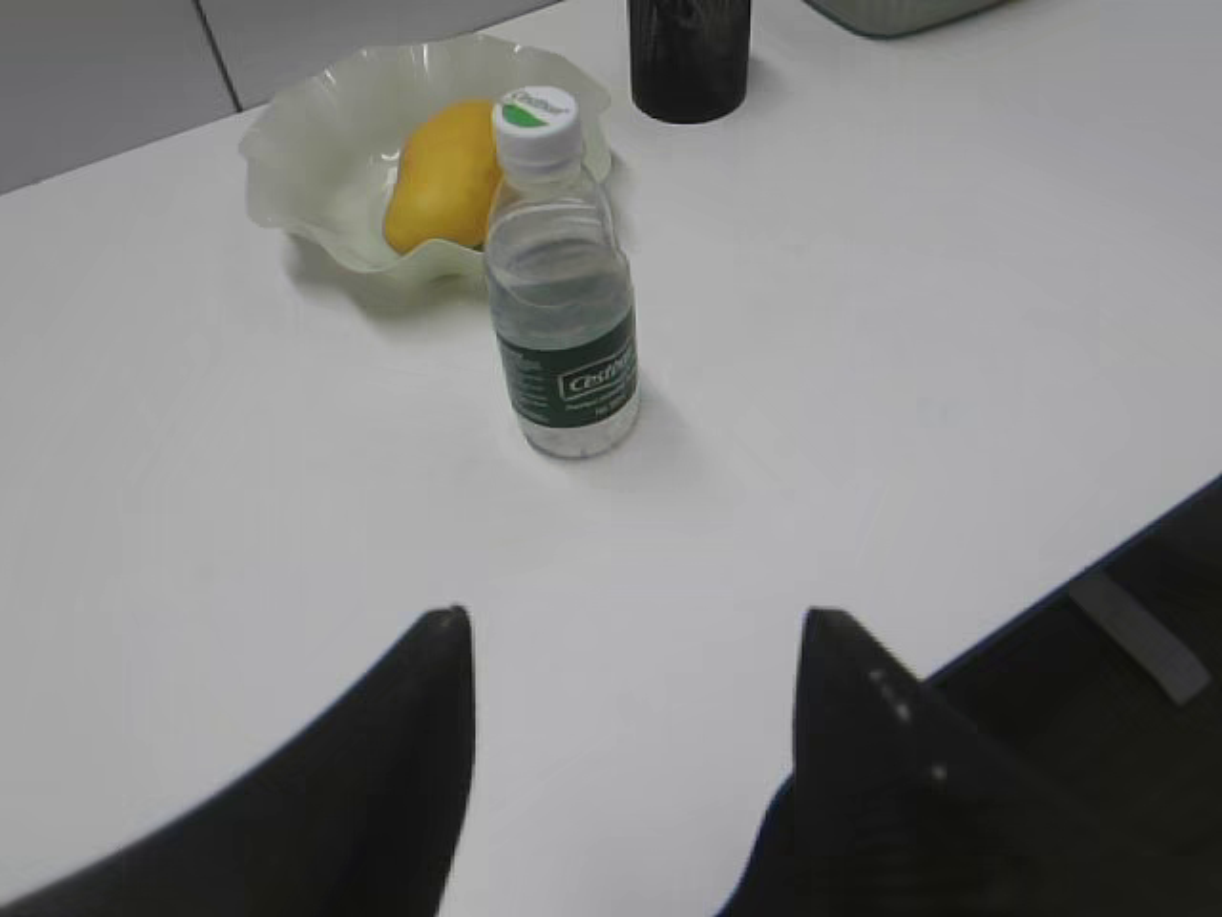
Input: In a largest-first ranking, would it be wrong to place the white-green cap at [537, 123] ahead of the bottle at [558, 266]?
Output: yes
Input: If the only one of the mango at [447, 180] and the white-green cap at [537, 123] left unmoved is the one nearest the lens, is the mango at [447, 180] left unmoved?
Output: no
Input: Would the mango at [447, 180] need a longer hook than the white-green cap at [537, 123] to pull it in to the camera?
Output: yes
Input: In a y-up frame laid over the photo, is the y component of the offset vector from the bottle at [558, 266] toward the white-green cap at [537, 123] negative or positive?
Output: positive
